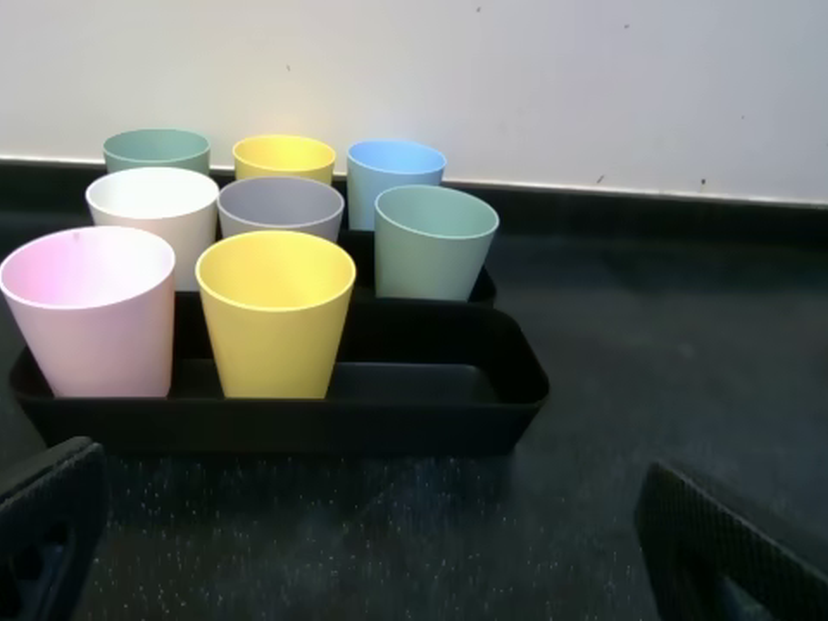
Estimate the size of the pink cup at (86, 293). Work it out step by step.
True span ≈ 8.5 cm
Edges: (86, 228), (86, 395)
Span in pixels = 395 - 228 = 167 px
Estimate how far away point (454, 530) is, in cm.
25.4
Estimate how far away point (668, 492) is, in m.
0.088
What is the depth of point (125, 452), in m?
0.276
